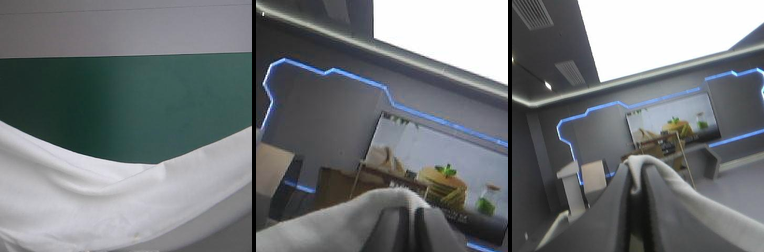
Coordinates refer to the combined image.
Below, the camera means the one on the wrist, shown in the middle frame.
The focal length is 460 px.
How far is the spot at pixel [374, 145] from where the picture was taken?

21.0 feet

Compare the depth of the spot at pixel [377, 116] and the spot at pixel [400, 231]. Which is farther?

the spot at pixel [377, 116]

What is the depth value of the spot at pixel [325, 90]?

21.6 feet

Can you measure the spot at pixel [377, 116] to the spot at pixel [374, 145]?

1.4 feet

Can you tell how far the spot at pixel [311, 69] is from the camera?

21.9 feet

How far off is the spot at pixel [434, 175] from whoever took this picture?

20.7 feet

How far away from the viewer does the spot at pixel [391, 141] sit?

21.1 feet

